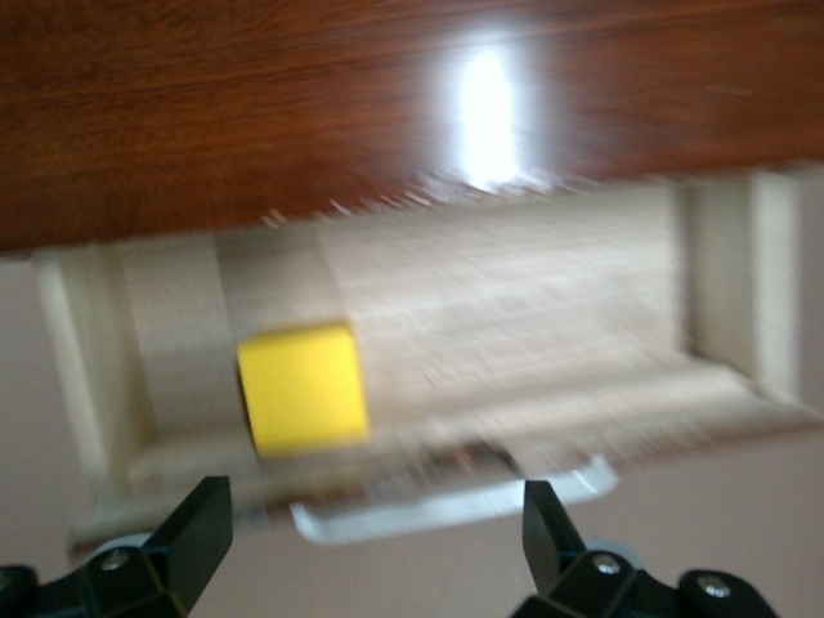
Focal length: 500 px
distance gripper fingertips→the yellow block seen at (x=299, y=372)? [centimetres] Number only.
7.9

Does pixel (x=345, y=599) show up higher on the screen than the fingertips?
no

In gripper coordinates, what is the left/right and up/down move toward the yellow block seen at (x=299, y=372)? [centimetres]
left by 4.1, up by 2.5

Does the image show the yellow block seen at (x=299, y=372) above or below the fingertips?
above

